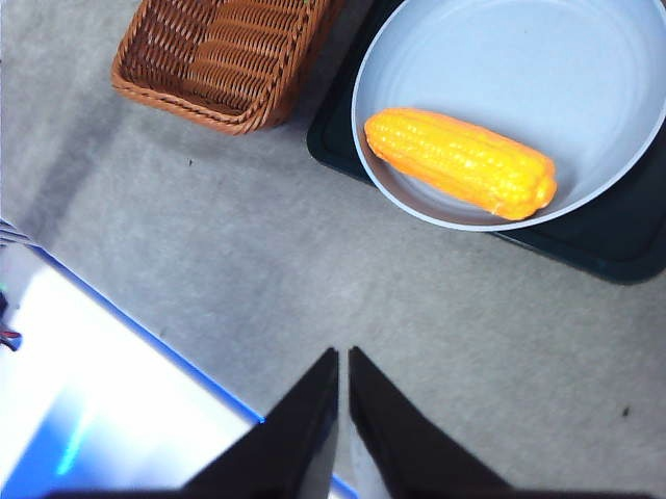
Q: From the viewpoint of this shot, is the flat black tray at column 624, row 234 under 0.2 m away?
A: nope
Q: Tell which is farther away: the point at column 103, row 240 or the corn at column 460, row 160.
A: point at column 103, row 240
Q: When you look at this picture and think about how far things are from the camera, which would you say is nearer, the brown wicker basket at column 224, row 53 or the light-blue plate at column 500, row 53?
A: light-blue plate
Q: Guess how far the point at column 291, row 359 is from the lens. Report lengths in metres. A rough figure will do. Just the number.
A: 0.35
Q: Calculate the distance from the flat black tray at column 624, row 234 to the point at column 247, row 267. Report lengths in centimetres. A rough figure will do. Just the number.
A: 27
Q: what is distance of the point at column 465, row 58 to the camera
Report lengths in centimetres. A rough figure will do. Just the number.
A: 35
